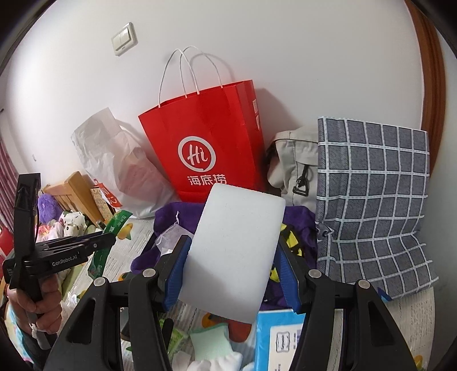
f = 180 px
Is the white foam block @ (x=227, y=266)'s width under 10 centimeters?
Yes
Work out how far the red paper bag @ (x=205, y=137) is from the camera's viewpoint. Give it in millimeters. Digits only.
316
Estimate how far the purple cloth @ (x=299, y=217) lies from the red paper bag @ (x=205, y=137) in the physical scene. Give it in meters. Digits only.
0.235
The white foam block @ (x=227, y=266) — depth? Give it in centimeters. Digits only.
9.2
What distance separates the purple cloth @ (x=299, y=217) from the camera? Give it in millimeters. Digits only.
323
